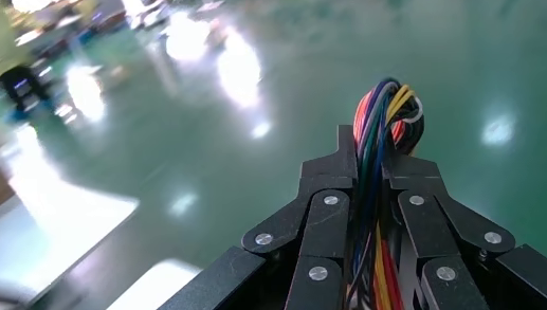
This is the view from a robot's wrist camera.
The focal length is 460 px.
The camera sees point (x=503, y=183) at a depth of 187.7 centimeters.
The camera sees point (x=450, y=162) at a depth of 211.2 centimeters.
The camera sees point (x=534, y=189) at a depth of 178.1 centimeters.
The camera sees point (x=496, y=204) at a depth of 180.0 centimeters.
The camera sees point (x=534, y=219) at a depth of 166.8 centimeters.
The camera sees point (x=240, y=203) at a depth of 238.0 centimeters.
